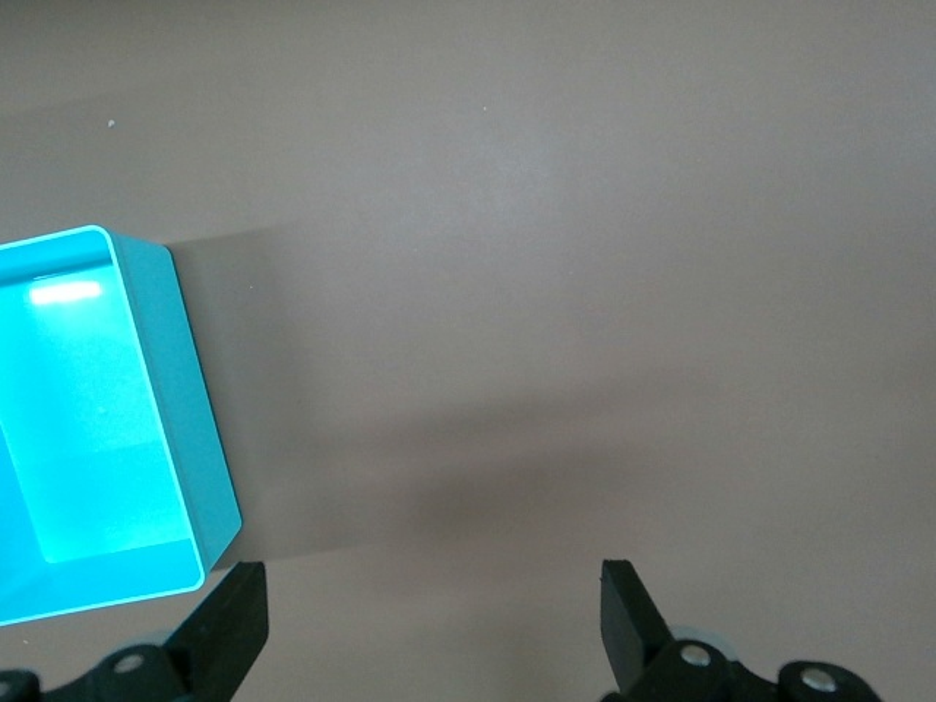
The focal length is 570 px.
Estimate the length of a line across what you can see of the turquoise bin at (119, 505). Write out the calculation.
Real size ≈ 32.6 cm
Edge pixels: (120, 236), (120, 601)
Size in the image = 601 - 236 = 365 px
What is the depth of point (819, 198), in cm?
52.7
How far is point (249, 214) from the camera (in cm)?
54.4
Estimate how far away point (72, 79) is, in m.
0.530
